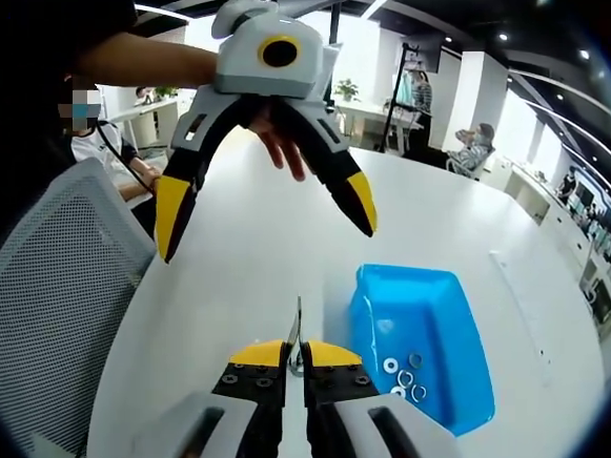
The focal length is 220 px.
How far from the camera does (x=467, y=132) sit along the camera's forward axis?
5.019 ft

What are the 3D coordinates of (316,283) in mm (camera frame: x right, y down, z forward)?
(12, 60, 243)

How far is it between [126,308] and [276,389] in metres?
0.250

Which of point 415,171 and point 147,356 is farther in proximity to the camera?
point 415,171

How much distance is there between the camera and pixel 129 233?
214mm

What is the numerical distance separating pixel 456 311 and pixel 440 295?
33 mm

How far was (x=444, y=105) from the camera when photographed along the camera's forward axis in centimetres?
302.5

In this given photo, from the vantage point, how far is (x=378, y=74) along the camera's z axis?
9.870 ft

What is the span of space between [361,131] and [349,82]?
74.8 centimetres

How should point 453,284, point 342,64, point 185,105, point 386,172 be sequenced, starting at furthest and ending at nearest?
point 342,64, point 185,105, point 386,172, point 453,284

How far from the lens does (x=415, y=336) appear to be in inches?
7.65

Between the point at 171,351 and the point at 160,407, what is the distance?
58 mm

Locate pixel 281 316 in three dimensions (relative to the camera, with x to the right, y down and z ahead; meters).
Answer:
(-0.023, 0.086, 0.205)

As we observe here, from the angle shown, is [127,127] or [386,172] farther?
[127,127]

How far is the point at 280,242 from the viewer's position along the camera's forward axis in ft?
0.950

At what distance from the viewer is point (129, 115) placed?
1.658 meters

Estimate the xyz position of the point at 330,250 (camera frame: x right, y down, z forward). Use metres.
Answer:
(0.033, 0.028, 0.288)

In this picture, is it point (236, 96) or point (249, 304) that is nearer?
point (236, 96)

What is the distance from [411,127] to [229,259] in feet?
7.110

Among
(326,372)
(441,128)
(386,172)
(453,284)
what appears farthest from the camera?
(441,128)

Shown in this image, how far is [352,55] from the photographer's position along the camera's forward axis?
9.350 ft

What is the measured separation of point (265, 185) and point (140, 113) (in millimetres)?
2560

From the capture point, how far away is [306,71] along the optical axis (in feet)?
0.432
